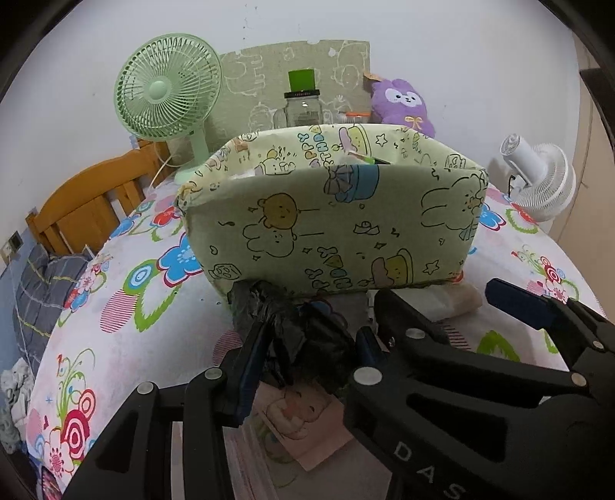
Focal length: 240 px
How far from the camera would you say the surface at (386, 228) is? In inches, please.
5.2in
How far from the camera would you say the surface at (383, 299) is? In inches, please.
4.3in
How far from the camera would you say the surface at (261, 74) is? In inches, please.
16.6in
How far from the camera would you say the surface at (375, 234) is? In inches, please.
5.3in
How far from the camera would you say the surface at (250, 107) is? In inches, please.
18.9in
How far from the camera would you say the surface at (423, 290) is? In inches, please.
6.2in
